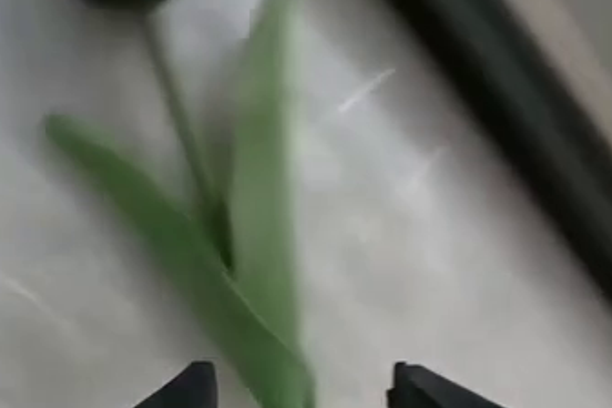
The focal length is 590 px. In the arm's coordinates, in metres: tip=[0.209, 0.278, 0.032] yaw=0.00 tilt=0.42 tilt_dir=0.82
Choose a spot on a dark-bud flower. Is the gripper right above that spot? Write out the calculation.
Dark-bud flower: at (212, 241)
Spot straight below the gripper: (253, 355)
Error right in the picture ~ -0.009 m
Error up in the picture ~ 0.028 m
Picture right, in the arm's axes = (cos(yaw), sin(yaw)) = (cos(0.00), sin(0.00)) = (1.000, 0.000)
Picture up, in the arm's axes = (-sin(yaw), cos(yaw)) = (0.000, 1.000)
Move = error right * picture right + error up * picture up = -0.009 * (1.000, 0.000) + 0.028 * (0.000, 1.000) = (-0.009, 0.028) m
Target = tip + move = (0.209, 0.278) + (-0.009, 0.028) = (0.200, 0.306) m
Distance to move = sqrt((-0.009)**2 + 0.028**2) = 0.029 m
Lined up (within 0.02 m)? 0.029 >= 0.02, so no
